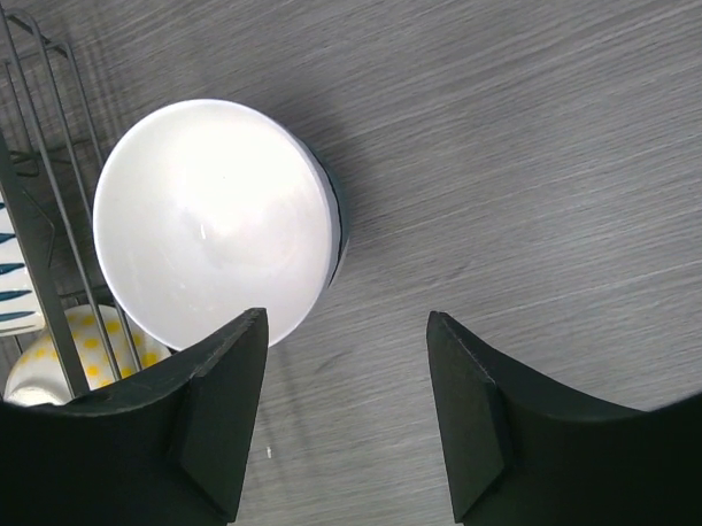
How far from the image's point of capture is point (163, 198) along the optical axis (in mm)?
235

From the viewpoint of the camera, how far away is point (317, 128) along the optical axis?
11.05 inches

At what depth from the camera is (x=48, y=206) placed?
1.055 ft

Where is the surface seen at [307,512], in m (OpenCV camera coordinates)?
(-0.032, 0.182, 0.324)

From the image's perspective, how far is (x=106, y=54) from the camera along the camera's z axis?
297 mm

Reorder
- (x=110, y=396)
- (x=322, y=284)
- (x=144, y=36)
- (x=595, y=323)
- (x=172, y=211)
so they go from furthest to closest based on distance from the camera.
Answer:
(x=144, y=36)
(x=595, y=323)
(x=172, y=211)
(x=322, y=284)
(x=110, y=396)

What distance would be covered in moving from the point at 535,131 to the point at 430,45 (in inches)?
3.13

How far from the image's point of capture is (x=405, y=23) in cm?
26.3

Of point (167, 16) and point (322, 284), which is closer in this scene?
point (322, 284)

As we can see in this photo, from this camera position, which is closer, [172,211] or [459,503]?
[459,503]

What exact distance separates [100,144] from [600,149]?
32.0 centimetres

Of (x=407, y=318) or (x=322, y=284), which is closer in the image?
(x=322, y=284)

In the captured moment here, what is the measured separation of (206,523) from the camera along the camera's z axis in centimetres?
9.0

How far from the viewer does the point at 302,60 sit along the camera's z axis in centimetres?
27.6

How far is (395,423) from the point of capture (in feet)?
0.991

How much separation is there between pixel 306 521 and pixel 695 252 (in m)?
0.311

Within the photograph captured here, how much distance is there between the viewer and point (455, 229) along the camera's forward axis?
0.276m

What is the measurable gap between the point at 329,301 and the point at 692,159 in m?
0.227

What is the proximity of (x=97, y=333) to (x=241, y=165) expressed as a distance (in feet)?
0.455

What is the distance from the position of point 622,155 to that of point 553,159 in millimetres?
37

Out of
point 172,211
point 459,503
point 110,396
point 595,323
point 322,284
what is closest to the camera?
point 110,396

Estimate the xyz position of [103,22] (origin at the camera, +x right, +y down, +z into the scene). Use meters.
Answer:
(-0.162, -0.158, 0.294)

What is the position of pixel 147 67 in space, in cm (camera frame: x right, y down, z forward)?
(-13.3, -12.8, 29.3)
